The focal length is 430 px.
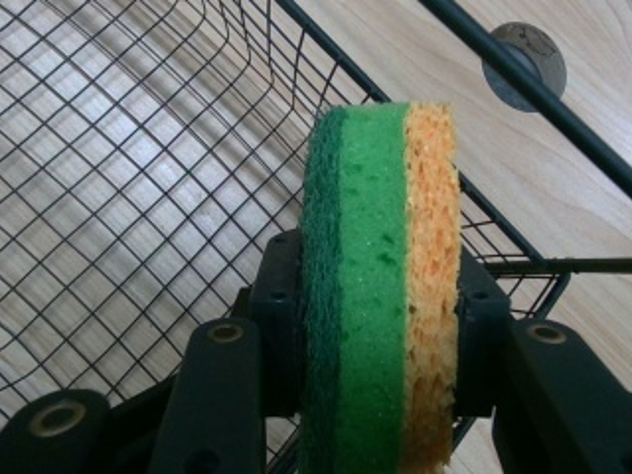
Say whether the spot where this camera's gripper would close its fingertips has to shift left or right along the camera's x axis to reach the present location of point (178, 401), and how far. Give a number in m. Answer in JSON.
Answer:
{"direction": "left", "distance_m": 0.029}

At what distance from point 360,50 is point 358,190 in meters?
0.152

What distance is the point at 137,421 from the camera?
0.067 metres

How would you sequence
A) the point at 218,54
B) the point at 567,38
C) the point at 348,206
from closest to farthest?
the point at 348,206 < the point at 218,54 < the point at 567,38

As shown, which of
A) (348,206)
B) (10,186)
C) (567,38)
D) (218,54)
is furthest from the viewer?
(567,38)

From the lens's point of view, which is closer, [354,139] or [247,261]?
[354,139]

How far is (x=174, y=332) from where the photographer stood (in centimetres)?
16.9

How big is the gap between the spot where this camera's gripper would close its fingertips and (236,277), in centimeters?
7.9

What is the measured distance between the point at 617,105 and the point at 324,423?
0.247m

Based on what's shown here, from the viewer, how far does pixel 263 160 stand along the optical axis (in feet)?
0.605

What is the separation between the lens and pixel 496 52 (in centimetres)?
7.0

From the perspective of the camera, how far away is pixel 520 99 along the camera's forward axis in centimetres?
21.6

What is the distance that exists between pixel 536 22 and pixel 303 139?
0.145 m

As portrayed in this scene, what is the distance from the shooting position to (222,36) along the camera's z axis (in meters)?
0.185

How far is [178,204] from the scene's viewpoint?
0.576 feet

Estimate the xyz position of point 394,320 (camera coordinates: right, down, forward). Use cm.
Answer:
(1.2, 1.3, 6.8)

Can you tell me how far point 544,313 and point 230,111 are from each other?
0.464 ft

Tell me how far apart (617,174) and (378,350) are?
0.163 ft

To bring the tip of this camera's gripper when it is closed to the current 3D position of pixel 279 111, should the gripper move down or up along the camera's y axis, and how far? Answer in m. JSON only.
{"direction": "up", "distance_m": 0.063}

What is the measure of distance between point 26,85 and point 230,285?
11.2 cm

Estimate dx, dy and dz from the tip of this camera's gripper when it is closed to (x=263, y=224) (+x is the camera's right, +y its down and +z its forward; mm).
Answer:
(-33, -14, 70)

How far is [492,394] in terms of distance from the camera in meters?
0.079

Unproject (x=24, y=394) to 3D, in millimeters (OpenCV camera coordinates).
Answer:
(-106, 57, 156)

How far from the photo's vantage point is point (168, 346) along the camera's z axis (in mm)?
168

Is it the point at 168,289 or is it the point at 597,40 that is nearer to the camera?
the point at 168,289

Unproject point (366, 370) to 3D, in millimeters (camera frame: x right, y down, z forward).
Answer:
(8, 21, 68)

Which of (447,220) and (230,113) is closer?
(447,220)
